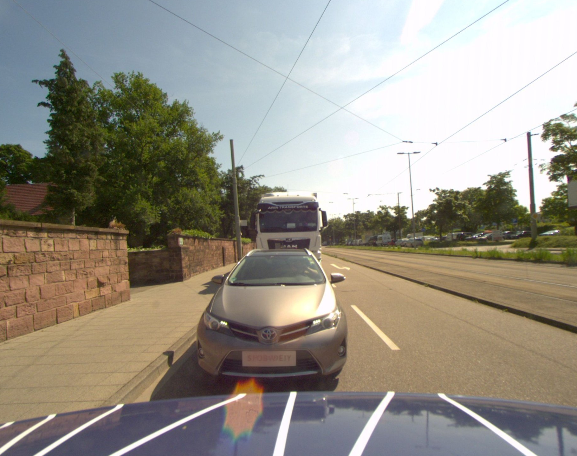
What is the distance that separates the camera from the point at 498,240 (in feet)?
132

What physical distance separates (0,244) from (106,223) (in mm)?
35347

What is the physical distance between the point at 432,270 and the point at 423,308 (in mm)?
7635

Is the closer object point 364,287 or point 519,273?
point 364,287

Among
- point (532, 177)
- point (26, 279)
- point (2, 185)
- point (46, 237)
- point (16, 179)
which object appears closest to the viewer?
point (26, 279)

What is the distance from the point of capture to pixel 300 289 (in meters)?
4.12

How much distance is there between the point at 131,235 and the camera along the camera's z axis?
43.2m

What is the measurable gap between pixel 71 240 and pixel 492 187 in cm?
4858

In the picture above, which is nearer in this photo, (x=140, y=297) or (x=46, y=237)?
(x=46, y=237)

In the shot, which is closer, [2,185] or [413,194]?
[2,185]

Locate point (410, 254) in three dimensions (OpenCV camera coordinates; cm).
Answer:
(1145, 251, 2670)

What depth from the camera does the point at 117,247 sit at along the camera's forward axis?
7.82 m

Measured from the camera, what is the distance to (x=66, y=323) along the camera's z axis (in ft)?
19.0

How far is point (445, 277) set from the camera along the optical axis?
11.5m

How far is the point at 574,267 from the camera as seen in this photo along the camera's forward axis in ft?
36.7

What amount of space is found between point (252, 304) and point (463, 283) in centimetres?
917

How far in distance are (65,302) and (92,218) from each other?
28.3 metres

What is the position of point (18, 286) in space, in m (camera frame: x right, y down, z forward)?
(-4.58, 1.00, 4.94)

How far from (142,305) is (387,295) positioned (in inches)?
285

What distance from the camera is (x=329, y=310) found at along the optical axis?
3.37 metres

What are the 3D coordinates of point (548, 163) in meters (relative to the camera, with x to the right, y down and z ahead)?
(18.71, -4.61, 20.76)

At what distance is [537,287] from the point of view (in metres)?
8.19

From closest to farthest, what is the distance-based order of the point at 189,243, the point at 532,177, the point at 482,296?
the point at 482,296, the point at 189,243, the point at 532,177
